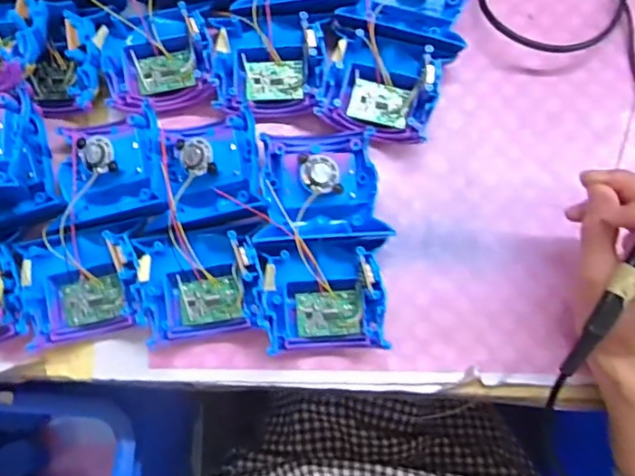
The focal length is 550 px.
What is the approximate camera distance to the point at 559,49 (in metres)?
0.43

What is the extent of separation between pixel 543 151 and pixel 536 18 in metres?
0.11

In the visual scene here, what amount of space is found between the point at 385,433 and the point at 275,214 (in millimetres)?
280

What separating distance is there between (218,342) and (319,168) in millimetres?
146

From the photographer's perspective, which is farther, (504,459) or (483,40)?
(504,459)

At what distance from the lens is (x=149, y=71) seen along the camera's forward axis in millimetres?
415

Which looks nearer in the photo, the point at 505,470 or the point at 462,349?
the point at 462,349

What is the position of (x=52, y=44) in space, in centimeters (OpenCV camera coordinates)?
(-19.8, -14.4, 39.8)

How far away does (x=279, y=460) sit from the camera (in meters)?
0.54

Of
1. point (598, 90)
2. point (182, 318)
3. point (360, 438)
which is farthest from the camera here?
point (360, 438)

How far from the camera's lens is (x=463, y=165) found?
42.8cm

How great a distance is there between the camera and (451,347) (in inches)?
16.10

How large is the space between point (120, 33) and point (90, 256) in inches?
6.88

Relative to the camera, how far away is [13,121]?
0.36 metres

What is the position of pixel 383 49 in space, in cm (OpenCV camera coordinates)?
(5.1, -14.7, 43.4)

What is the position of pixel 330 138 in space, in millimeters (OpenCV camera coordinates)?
(9, -75, 421)

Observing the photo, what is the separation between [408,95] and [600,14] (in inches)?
6.76

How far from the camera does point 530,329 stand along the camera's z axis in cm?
41.1

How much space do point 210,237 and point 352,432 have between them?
25.7 centimetres

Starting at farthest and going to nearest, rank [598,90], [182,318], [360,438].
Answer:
[360,438], [598,90], [182,318]

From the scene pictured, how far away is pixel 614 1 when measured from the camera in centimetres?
45.0

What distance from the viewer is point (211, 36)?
419 mm

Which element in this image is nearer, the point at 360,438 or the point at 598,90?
the point at 598,90
